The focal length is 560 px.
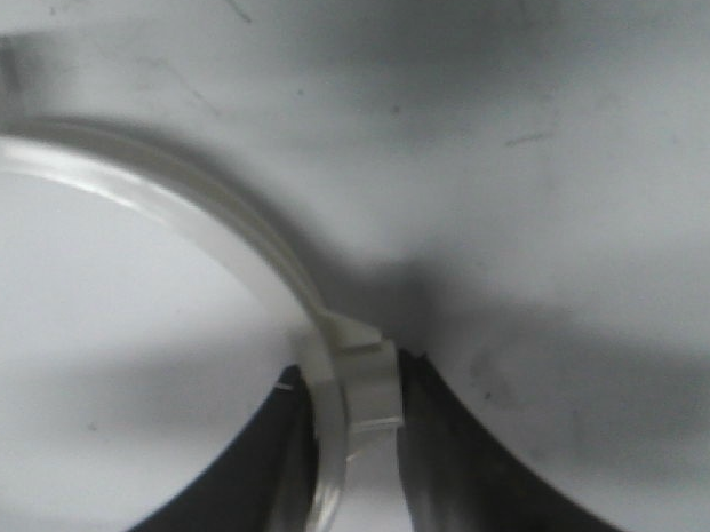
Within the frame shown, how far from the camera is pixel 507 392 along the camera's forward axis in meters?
0.131

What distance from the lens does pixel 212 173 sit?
0.376 feet

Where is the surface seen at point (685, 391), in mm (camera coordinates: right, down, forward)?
(75, 29, 131)

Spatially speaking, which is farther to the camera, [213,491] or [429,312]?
[429,312]

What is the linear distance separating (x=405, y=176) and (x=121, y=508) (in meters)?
0.105

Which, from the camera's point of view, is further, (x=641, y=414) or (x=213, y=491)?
(x=641, y=414)

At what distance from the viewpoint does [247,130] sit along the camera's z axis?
112mm

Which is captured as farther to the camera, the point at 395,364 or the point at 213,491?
the point at 395,364

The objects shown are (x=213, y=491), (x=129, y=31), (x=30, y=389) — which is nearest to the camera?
(x=213, y=491)

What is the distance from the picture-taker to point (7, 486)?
0.137m

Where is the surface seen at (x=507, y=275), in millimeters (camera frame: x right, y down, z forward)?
(33, 2, 122)

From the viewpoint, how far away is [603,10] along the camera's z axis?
106mm

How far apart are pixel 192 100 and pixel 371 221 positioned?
43 mm

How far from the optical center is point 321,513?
0.117m

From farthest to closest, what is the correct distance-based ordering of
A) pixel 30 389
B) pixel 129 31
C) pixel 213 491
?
pixel 30 389, pixel 129 31, pixel 213 491

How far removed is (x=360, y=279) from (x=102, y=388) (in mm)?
64

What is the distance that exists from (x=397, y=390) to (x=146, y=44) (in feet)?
0.271

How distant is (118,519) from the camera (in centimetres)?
14.0

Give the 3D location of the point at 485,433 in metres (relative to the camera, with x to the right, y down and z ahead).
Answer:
(0.020, 0.025, 0.086)

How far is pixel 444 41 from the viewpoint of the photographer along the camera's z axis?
108 mm

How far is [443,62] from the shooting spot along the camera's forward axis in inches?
4.28

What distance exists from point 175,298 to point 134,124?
0.121 ft
